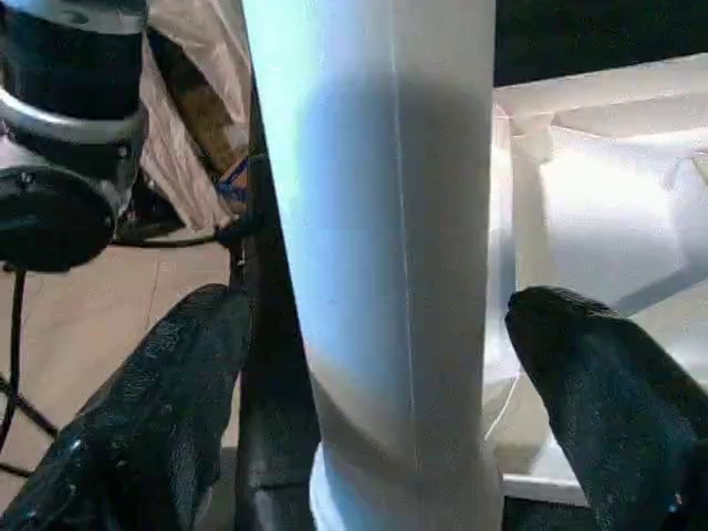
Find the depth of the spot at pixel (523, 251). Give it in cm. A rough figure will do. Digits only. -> 30
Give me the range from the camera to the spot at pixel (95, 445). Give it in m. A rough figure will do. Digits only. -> 0.05
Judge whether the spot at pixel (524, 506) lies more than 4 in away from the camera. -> Yep
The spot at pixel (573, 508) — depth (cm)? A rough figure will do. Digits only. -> 21
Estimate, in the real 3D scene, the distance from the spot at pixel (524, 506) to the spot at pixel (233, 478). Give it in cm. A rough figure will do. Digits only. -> 16
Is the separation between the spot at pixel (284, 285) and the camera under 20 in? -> Yep
